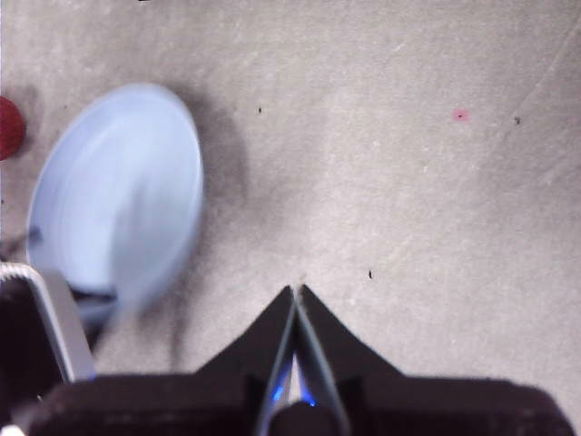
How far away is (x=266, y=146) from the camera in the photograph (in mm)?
345

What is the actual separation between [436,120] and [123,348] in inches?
12.92

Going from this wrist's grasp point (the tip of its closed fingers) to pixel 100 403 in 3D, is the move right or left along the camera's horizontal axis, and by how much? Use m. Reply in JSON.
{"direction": "left", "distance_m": 0.025}

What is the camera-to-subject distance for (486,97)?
11.61 inches

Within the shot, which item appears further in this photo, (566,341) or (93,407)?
(566,341)

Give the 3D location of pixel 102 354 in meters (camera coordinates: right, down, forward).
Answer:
(-0.179, 0.126, 0.376)

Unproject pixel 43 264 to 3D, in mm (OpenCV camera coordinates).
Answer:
(-238, 45, 385)

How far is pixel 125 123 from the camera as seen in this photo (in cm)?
38.6

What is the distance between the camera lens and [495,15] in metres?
0.298

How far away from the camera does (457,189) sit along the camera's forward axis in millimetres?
295

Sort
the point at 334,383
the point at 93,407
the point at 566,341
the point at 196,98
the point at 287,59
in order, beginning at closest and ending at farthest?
1. the point at 93,407
2. the point at 334,383
3. the point at 566,341
4. the point at 287,59
5. the point at 196,98

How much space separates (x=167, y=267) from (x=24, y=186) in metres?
0.192

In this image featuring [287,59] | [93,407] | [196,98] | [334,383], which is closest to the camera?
[93,407]

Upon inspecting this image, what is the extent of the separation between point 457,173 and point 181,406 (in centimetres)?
28.2

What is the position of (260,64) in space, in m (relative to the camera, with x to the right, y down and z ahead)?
(-0.032, -0.132, 0.353)

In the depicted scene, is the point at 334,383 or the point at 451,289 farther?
the point at 451,289

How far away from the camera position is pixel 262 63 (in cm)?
35.3

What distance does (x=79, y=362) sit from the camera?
8.22 inches

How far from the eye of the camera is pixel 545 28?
287mm

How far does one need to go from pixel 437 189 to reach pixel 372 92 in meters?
0.091

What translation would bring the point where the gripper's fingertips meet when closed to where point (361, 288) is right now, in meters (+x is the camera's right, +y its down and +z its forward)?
(0.049, 0.029, 0.177)

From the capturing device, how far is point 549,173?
0.278 m

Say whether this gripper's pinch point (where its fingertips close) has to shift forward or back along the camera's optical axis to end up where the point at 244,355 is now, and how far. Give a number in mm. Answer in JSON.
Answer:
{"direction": "back", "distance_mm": 48}

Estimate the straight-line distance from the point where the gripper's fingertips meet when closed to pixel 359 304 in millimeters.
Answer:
187

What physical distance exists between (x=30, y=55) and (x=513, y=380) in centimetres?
53.9

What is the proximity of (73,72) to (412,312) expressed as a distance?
1.301ft

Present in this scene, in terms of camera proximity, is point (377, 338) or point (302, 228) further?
point (302, 228)
